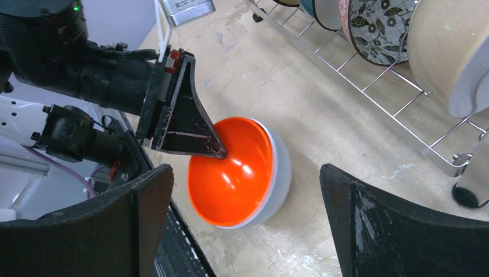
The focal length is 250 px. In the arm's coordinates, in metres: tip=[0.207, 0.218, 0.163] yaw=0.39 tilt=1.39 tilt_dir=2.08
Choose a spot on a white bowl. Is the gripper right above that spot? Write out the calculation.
White bowl: pixel (279, 186)
Going straight down, the gripper lands at: (328, 209)
Offset right in the picture ≈ -0.022 m
Offset up in the picture ≈ 0.013 m
Picture right, in the arm's axes = (cos(yaw), sin(yaw)) = (cos(0.39), sin(0.39)) = (0.925, 0.380)
Picture up, in the arm's axes = (-sin(yaw), cos(yaw)) = (-0.380, 0.925)
Move = offset right · picture right + offset up · picture up = -0.022 · (0.925, 0.380) + 0.013 · (-0.380, 0.925) = (-0.025, 0.004) m
New position = tip + move = (0.207, 0.218) + (-0.025, 0.004) = (0.182, 0.222) m
Distance to move = √((-0.025)² + 0.004²) = 0.025 m
Lined up (within 0.02 m)? 0.025 ≥ 0.02, so no
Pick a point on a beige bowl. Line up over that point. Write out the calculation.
Beige bowl: pixel (448, 26)
Going straight down, the gripper lands at: (328, 209)
Offset right in the picture ≈ 0.119 m
Offset up in the picture ≈ 0.065 m
Picture right, in the arm's axes = (cos(yaw), sin(yaw)) = (cos(0.39), sin(0.39)) = (0.925, 0.380)
Picture up, in the arm's axes = (-sin(yaw), cos(yaw)) = (-0.380, 0.925)
Move = offset right · picture right + offset up · picture up = 0.119 · (0.925, 0.380) + 0.065 · (-0.380, 0.925) = (0.085, 0.105) m
New position = tip + move = (0.207, 0.218) + (0.085, 0.105) = (0.292, 0.323) m
Distance to move = √(0.085² + 0.105²) = 0.135 m
Lined up to begin with (within 0.02 m)? 0.135 ≥ 0.02, so no
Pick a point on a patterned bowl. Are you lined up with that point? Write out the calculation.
Patterned bowl: pixel (376, 19)
Going straight down, the gripper lands at: (328, 209)
Offset right in the picture ≈ 0.091 m
Offset up in the picture ≈ 0.161 m
Picture right, in the arm's axes = (cos(yaw), sin(yaw)) = (cos(0.39), sin(0.39)) = (0.925, 0.380)
Picture up, in the arm's axes = (-sin(yaw), cos(yaw)) = (-0.380, 0.925)
Move = offset right · picture right + offset up · picture up = 0.091 · (0.925, 0.380) + 0.161 · (-0.380, 0.925) = (0.023, 0.184) m
New position = tip + move = (0.207, 0.218) + (0.023, 0.184) = (0.230, 0.402) m
Distance to move = √(0.023² + 0.184²) = 0.185 m
Lined up (within 0.02 m)? 0.185 ≥ 0.02, so no
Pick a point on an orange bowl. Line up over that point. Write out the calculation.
Orange bowl: pixel (228, 182)
Going straight down, the gripper lands at: (328, 209)
Offset right in the picture ≈ -0.100 m
Offset up in the picture ≈ 0.036 m
Picture right, in the arm's axes = (cos(yaw), sin(yaw)) = (cos(0.39), sin(0.39)) = (0.925, 0.380)
Picture up, in the arm's axes = (-sin(yaw), cos(yaw)) = (-0.380, 0.925)
Move = offset right · picture right + offset up · picture up = -0.100 · (0.925, 0.380) + 0.036 · (-0.380, 0.925) = (-0.106, -0.005) m
New position = tip + move = (0.207, 0.218) + (-0.106, -0.005) = (0.101, 0.213) m
Distance to move = √((-0.106)² + (-0.005)²) = 0.106 m
Lined up to begin with (within 0.02 m)? 0.106 ≥ 0.02, so no
